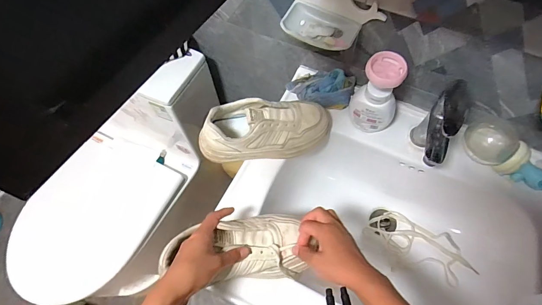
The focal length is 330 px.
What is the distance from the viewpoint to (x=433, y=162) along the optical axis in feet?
1.659

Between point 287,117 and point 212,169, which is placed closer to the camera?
point 287,117

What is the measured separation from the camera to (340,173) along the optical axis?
0.690 meters

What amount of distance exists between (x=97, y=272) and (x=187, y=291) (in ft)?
1.986

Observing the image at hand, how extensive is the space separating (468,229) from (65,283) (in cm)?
95.0

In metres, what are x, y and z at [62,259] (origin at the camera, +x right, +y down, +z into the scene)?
(-0.535, 0.275, 0.886)

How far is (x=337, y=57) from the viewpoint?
0.650m

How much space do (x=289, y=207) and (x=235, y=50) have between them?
1.295 ft

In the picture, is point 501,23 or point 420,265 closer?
point 501,23

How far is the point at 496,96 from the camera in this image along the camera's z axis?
0.544 meters

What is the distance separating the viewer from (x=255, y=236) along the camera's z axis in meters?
0.503

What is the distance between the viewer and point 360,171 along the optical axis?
0.697m

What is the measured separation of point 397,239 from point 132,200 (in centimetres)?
67.9

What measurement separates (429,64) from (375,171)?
246 mm

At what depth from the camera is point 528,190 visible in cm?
56.0

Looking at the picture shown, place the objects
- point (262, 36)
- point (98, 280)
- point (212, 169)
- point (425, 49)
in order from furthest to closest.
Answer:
1. point (212, 169)
2. point (98, 280)
3. point (262, 36)
4. point (425, 49)

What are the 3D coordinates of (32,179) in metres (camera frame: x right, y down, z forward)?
(-0.149, 0.016, 0.215)

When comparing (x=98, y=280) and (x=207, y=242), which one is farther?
(x=98, y=280)

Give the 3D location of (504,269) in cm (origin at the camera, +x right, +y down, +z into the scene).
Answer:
(40.7, 20.4, 55.7)

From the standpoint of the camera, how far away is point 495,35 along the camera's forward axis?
45.9 centimetres

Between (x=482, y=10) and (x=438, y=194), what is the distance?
362mm

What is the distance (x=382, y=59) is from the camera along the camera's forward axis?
1.723 feet

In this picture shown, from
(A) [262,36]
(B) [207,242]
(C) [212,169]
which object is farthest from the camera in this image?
(C) [212,169]
